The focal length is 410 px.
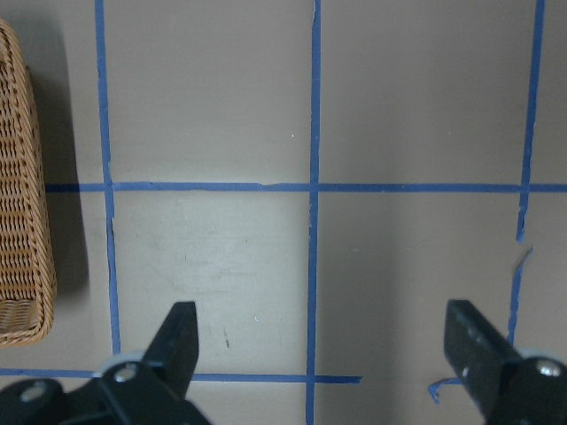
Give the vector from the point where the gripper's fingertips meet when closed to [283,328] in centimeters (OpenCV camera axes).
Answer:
(-2.0, 10.2, 33.9)

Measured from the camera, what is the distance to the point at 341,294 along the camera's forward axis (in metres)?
0.490

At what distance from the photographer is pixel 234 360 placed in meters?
0.505

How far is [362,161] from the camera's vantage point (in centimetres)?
46.7

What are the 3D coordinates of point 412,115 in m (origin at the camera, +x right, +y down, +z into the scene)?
(0.134, -0.106, 0.458)

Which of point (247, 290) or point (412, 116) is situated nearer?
point (412, 116)

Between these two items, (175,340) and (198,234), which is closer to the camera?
(175,340)

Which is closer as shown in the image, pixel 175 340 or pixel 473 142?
pixel 175 340

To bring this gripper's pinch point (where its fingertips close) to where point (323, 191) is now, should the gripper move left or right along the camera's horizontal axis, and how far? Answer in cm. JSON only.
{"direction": "right", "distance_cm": 2.6}

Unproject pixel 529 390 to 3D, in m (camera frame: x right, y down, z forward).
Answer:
(0.053, 0.040, 0.091)

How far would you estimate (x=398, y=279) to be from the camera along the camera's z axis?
19.11 inches

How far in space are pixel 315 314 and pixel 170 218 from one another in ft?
0.674

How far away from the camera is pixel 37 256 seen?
16.80 inches

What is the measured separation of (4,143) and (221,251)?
26.5cm

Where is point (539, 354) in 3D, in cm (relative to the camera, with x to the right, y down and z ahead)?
(29.8, 17.2, 49.4)

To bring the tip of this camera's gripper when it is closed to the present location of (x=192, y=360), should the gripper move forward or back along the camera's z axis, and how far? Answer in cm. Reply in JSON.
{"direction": "back", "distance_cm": 2.2}

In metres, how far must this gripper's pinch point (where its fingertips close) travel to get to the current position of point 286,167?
0.323

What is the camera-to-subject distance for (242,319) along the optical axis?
497 millimetres

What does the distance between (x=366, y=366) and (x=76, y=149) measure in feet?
1.395

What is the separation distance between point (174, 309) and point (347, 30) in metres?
0.397

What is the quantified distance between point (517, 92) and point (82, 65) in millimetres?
480

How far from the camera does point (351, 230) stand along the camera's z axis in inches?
18.84

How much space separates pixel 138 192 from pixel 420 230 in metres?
0.327

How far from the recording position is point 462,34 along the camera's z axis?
44.4 centimetres

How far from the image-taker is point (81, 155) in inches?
18.65
